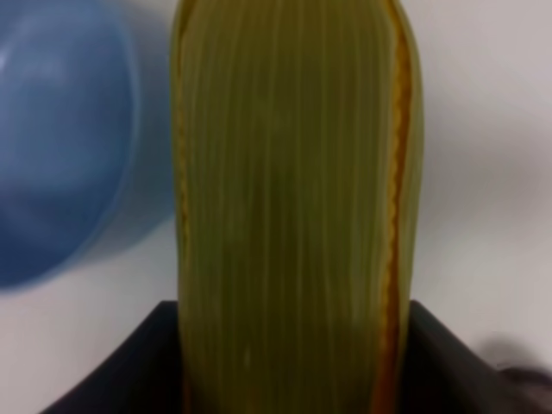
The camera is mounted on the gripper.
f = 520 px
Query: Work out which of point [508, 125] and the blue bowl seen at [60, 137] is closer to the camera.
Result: Comparing how far point [508, 125] and the blue bowl seen at [60, 137] are from the camera, the nearer is point [508, 125].
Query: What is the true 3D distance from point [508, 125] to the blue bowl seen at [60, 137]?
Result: Straight-line distance, point [508, 125] to the blue bowl seen at [60, 137]: 18.4 cm.
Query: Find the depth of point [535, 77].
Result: Point [535, 77] appears at a camera distance of 16.5 cm.
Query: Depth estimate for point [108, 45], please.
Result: The depth at point [108, 45] is 22.9 cm.
